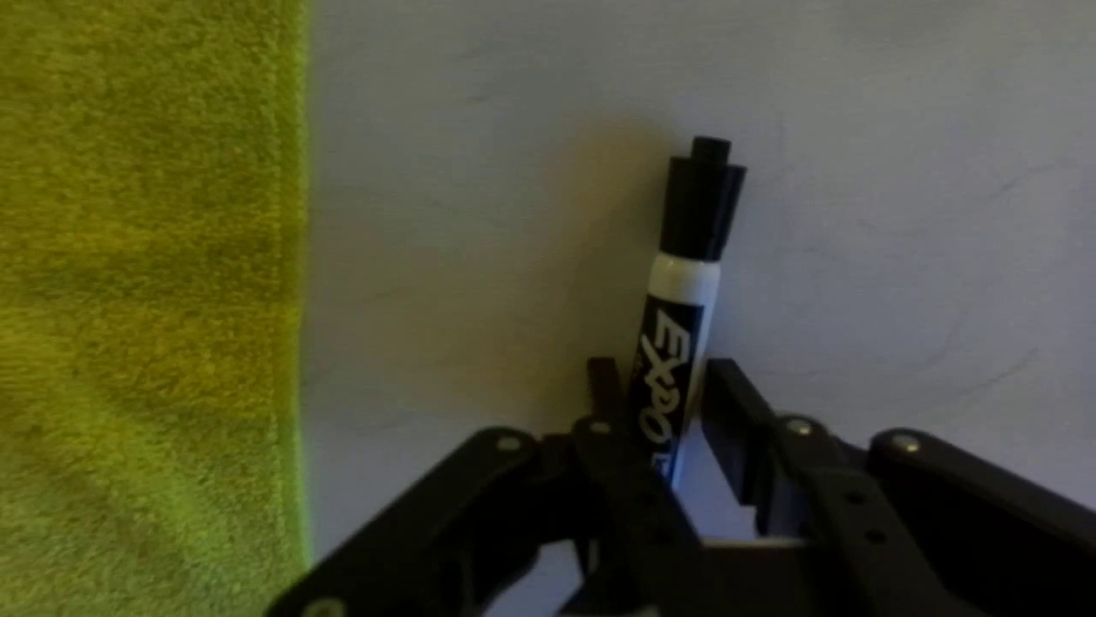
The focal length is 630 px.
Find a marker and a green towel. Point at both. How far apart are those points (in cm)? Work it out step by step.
Marker: pixel (705, 181), depth ≈ 14.7 cm
Green towel: pixel (154, 168), depth ≈ 16.0 cm
Gap across the image ≈ 13.8 cm
Depth gap = 16.0 - 14.7 = 1.3 cm
Distance = sqrt(gap across the image^2 + depth gap^2) = sqrt(13.8^2 + 1.3^2) = 13.9 cm
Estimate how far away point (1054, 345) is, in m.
0.18
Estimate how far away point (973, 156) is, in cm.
16.3
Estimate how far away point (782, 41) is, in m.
0.16
